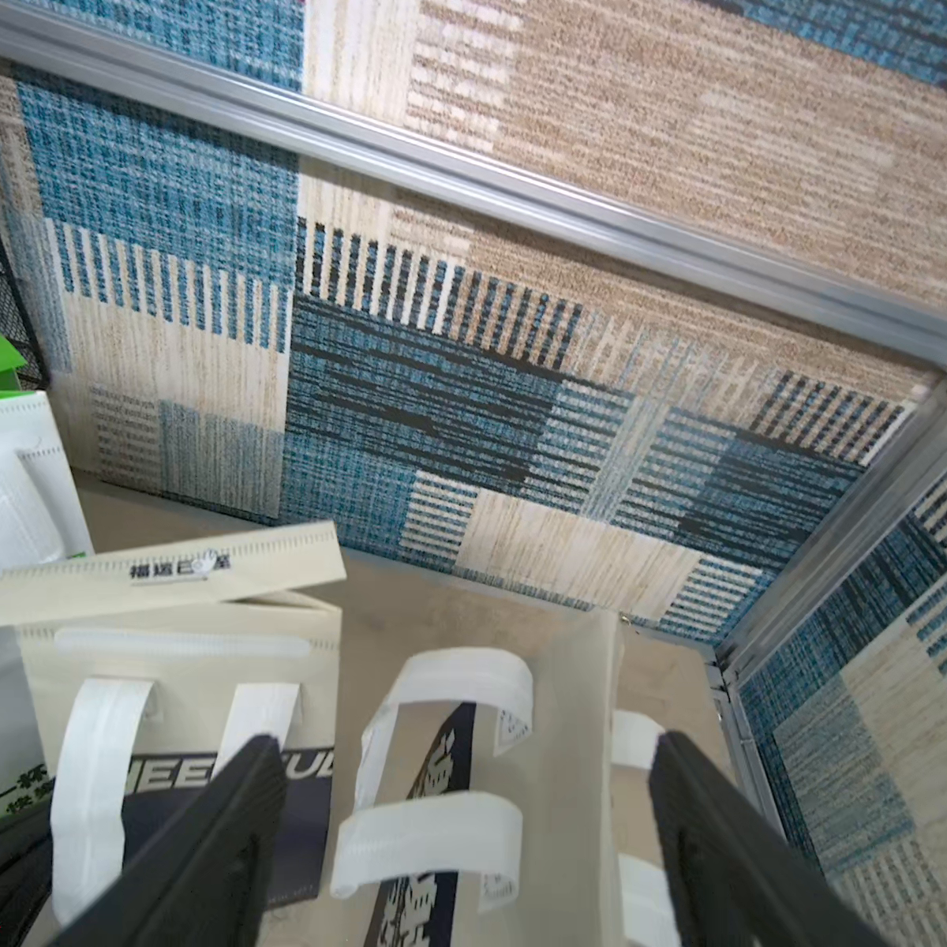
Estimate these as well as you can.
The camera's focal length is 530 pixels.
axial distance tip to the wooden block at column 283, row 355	wooden block not visible
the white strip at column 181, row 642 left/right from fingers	11.7 centimetres left
